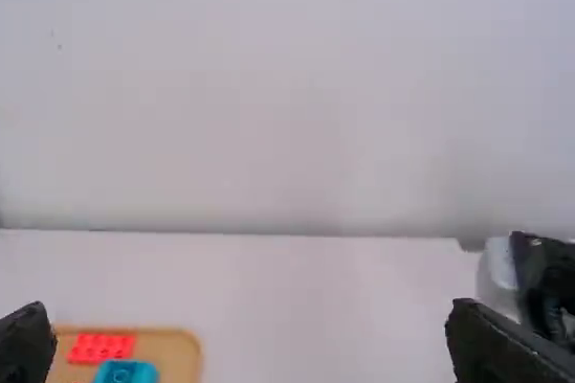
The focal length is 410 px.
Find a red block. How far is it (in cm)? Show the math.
Pixel: (91, 348)
Endpoints: (71, 348), (132, 348)
Apparent size = 132 - 71 = 61 px
True size: about 6.6 cm
Distance = focal length * true size / apparent size = 410 * 6.6 / 61 = 44.4 cm
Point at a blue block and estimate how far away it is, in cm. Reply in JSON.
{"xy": [122, 380], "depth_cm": 38.8}
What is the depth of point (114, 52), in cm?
52.5
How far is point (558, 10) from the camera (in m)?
0.453
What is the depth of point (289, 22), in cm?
48.6
